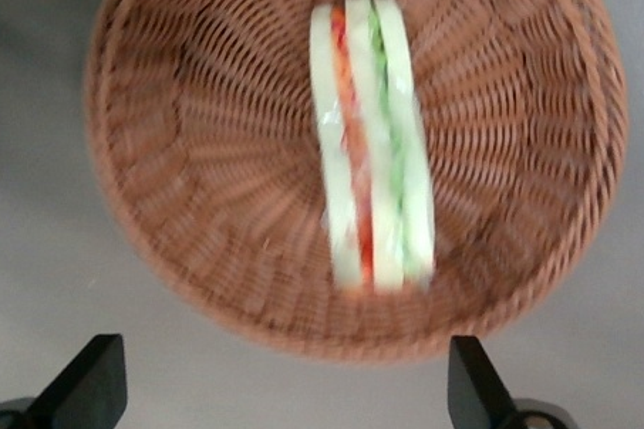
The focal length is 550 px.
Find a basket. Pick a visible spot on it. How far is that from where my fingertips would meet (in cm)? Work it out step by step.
Where the fingertips would meet: at (291, 343), depth ~ 16.3 cm
Basket: at (204, 127), depth ~ 34.8 cm
Forward = object depth - fingertip depth = 34.8 - 16.3 = 18.5 cm
Right of the fingertips ~ -6.9 cm
Down from the fingertips ~ -7.7 cm
Straight-line distance = sqrt(forward**2 + right**2 + down**2) = sqrt(18.5**2 + (-6.9)**2 + (-7.7)**2) = 21.2 cm
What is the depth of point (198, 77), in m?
0.337
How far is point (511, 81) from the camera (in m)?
0.313
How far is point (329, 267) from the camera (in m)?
0.376
